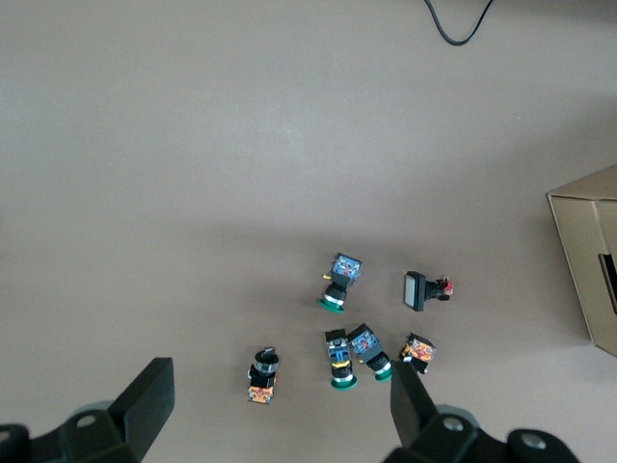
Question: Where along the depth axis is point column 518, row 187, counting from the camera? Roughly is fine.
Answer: 52 cm.

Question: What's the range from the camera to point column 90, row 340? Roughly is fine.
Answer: 54 cm.

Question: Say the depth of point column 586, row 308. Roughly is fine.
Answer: 54 cm.

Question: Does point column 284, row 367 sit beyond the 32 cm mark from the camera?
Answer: Yes.

